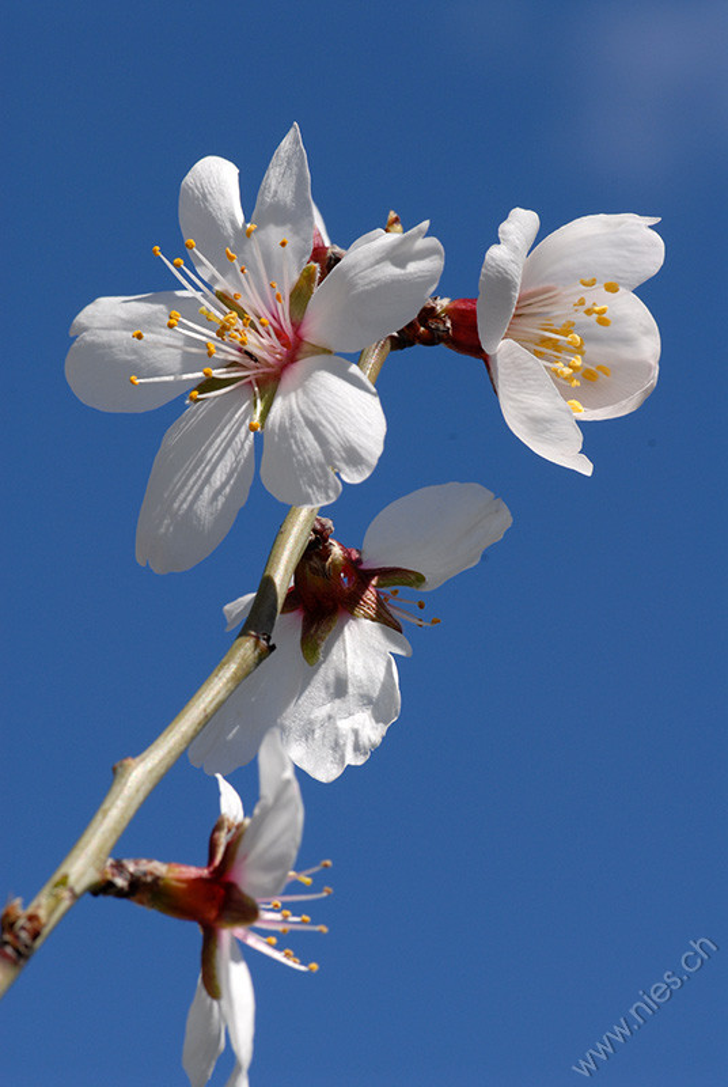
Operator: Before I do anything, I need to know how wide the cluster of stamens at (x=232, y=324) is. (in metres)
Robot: 0.020 metres
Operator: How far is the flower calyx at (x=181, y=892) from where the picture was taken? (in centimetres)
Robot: 13.3 centimetres
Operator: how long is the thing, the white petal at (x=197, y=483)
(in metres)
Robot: 0.019 metres
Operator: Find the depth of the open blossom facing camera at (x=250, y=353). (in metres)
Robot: 0.158 metres
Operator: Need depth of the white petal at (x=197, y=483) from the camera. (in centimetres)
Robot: 15.5 centimetres
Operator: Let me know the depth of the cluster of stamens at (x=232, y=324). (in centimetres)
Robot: 15.8 centimetres
